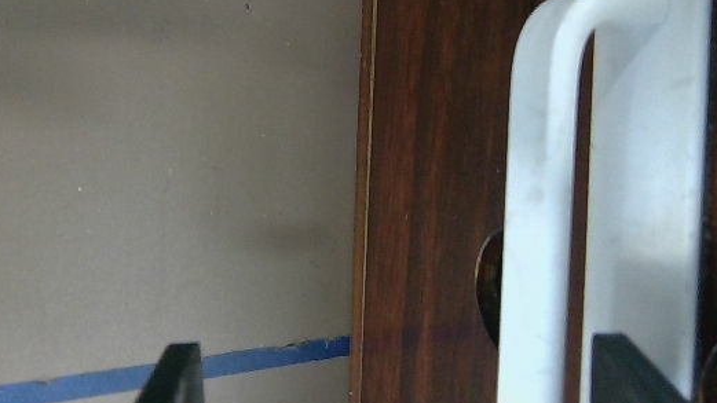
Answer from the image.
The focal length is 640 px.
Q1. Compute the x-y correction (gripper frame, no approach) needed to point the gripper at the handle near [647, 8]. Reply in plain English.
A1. 51 millimetres right and 84 millimetres up in the end effector's frame.

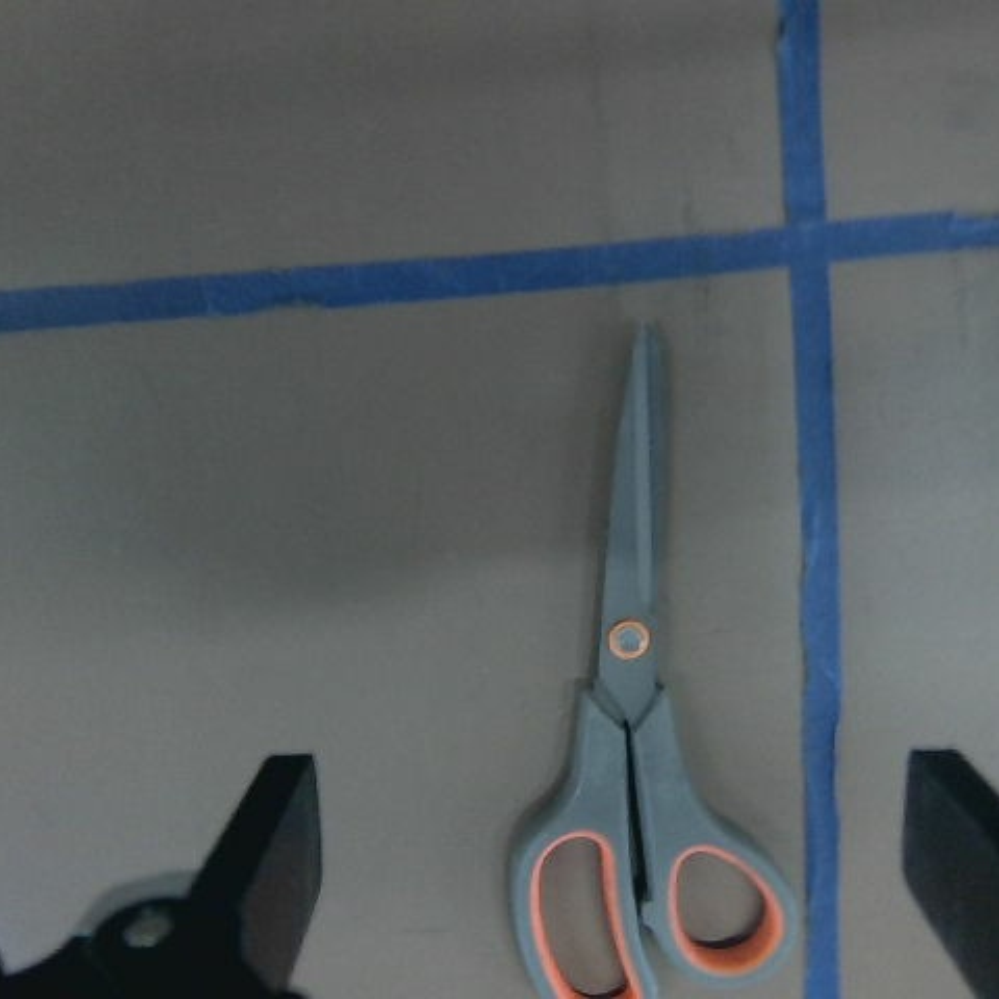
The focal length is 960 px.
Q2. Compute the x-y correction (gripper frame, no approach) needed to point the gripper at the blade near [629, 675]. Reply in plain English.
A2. 13 millimetres right and 3 millimetres up in the end effector's frame.

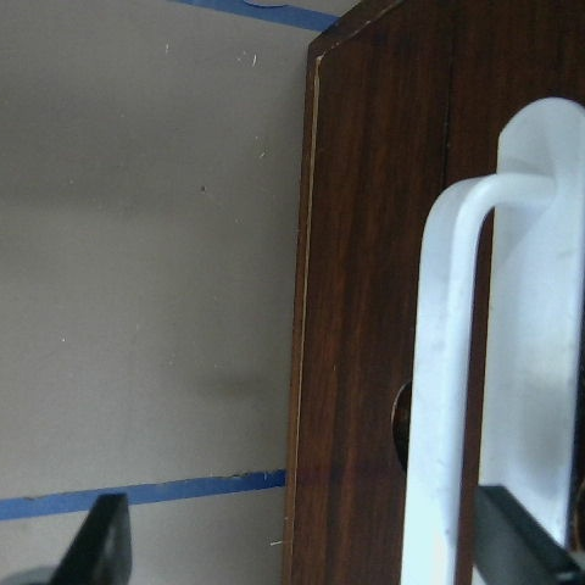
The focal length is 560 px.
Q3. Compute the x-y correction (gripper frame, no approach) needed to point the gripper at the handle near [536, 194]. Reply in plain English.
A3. 58 millimetres right and 85 millimetres up in the end effector's frame.

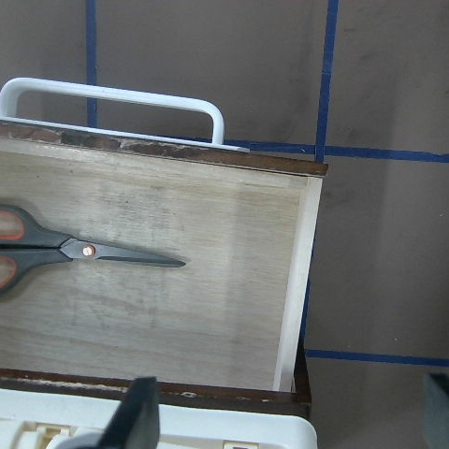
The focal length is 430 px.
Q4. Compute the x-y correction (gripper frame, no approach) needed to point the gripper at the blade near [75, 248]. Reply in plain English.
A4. 159 millimetres left and 21 millimetres up in the end effector's frame.

